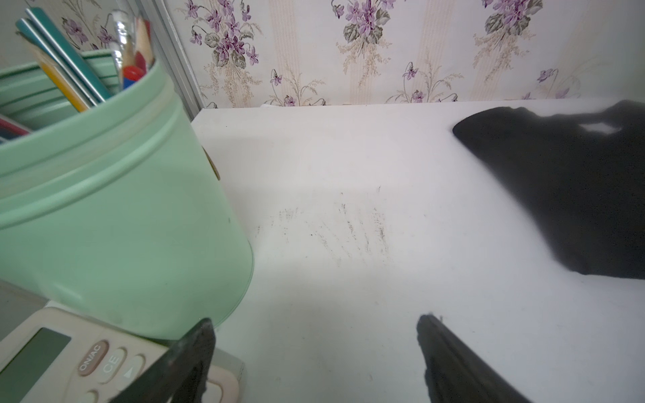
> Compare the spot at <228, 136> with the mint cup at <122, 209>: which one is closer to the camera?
the mint cup at <122, 209>
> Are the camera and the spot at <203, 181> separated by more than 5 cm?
yep
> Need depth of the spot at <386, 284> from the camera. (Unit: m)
0.188 m
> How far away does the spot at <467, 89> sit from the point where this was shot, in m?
0.391 m
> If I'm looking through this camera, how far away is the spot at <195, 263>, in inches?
5.5 in
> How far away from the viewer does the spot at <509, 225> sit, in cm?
21.5 cm
